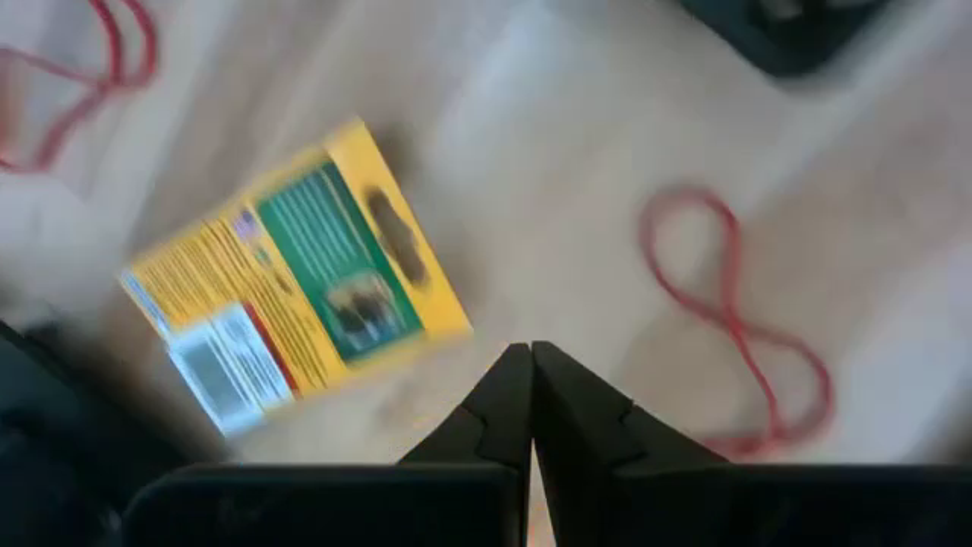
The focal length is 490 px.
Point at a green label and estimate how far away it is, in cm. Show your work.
Position in the image: (312, 218)
Edges: (292, 183), (384, 344)
Apparent size = sqrt((384 - 292)^2 + (344 - 183)^2) = 185 px
Actual size: about 5.9 cm
Depth = focal length * actual size / apparent size = 490 * 5.9 / 185 = 15.6 cm
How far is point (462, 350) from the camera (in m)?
0.170
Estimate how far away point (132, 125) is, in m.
0.172
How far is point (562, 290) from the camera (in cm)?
15.7
